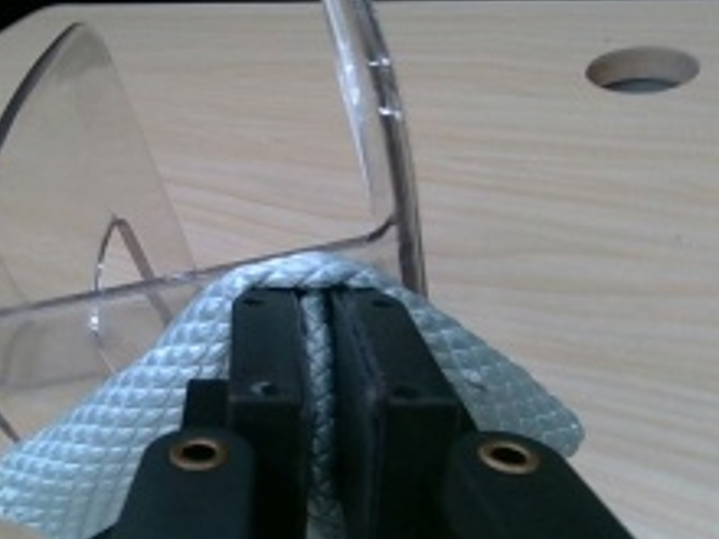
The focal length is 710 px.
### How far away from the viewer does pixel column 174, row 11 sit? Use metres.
0.590 metres

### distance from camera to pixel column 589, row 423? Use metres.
0.226 metres

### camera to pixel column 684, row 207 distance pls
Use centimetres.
29.6 centimetres

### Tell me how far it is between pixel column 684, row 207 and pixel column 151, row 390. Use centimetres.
25.1 centimetres

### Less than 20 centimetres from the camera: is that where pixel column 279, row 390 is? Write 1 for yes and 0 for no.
1

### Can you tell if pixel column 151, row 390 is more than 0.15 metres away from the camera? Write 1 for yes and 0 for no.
0

